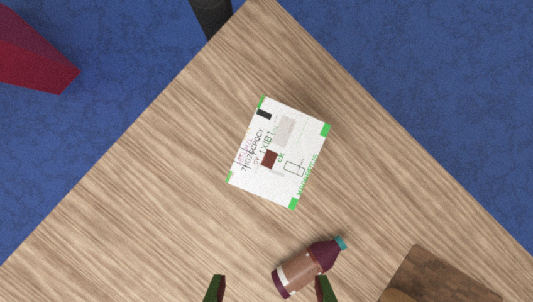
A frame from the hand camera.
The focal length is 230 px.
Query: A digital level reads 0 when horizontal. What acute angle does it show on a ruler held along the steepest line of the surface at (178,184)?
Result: roughly 0°
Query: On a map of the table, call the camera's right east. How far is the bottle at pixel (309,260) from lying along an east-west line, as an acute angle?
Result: roughly 34°
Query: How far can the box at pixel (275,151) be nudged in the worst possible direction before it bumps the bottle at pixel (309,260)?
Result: roughly 156 mm
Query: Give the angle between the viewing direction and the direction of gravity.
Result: roughly 4°
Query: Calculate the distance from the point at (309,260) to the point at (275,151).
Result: roughly 300 mm
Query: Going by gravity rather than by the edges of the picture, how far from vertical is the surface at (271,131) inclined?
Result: roughly 90°
